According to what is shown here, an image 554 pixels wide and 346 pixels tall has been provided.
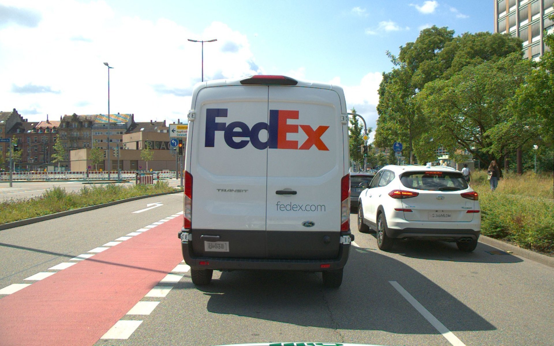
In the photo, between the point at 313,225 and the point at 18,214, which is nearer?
the point at 313,225

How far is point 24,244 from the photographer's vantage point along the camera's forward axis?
30.1 feet

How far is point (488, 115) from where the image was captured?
1318 inches

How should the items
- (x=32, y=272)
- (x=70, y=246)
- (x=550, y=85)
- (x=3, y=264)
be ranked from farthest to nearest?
1. (x=550, y=85)
2. (x=70, y=246)
3. (x=3, y=264)
4. (x=32, y=272)

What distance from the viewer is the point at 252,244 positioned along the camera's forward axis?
5.22 meters

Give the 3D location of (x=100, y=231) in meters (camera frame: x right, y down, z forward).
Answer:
(-4.32, 1.40, 11.10)

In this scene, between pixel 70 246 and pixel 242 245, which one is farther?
pixel 70 246

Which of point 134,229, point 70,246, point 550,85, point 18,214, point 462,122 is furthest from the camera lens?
point 462,122

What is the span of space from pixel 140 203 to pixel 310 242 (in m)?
15.8

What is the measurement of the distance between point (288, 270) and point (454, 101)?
103 feet

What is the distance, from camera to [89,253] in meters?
8.33

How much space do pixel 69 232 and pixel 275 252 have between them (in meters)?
7.46

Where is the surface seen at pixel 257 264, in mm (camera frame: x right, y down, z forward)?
(-260, 992, 5127)

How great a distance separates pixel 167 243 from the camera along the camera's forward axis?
9.68m

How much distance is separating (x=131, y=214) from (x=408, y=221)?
9.88 metres

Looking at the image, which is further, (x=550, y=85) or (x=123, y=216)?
(x=550, y=85)

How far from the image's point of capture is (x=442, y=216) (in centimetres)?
851

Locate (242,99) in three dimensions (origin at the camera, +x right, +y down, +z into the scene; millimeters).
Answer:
(-449, -773, 5322)

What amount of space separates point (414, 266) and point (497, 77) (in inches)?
989

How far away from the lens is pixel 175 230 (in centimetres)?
1162

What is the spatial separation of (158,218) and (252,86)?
9.78 m

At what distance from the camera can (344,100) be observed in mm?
5404

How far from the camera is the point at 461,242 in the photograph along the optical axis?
9.44 meters
